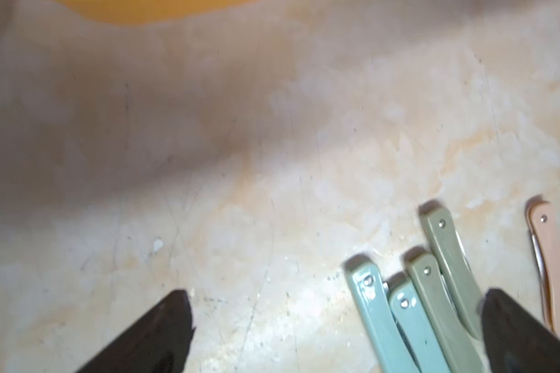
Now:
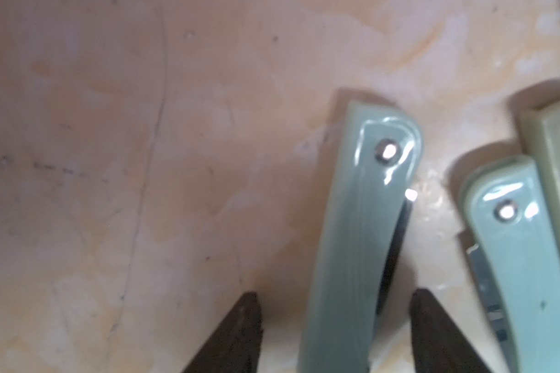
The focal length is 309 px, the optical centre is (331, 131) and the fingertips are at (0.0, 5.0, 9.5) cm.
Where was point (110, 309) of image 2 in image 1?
out of view
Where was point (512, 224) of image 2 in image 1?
[407, 309]
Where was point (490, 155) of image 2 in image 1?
[397, 277]
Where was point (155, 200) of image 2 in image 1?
[260, 311]
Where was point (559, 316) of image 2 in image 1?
[434, 347]
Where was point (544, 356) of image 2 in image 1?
[431, 367]
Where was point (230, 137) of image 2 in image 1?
[297, 277]
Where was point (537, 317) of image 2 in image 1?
[424, 348]
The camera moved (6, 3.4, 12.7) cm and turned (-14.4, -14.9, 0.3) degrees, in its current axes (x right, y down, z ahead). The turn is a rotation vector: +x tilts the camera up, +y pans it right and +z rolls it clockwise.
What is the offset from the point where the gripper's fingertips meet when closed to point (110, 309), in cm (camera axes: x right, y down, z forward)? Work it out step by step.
In image 1: out of view, so can't triangulate
Depth: about 9.5 cm
Right of the camera: about -6.9 cm
Down from the camera: about 5.2 cm
From the fingertips = (right, down, depth) - fingertips = (-6.9, 5.2, 9.5) - (0.0, 5.0, 9.5) = (-6.9, 0.2, 0.0) cm
Between the fingers? no
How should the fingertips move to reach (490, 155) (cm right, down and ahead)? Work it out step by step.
In image 1: (397, 277)
Lens distortion: small, but non-square pixels can throw off triangulation
Depth: about 9.0 cm
Right of the camera = (x - centre x) * depth / focal length = (490 - 331) * 9.0 / 309 = 4.6 cm
Down from the camera = (y - centre y) * depth / focal length = (155 - 131) * 9.0 / 309 = 0.7 cm
From the fingertips = (right, down, depth) - fingertips = (4.6, 0.7, 9.0) - (0.0, 5.0, 9.5) = (4.6, -4.3, -0.5) cm
Between the fingers? no
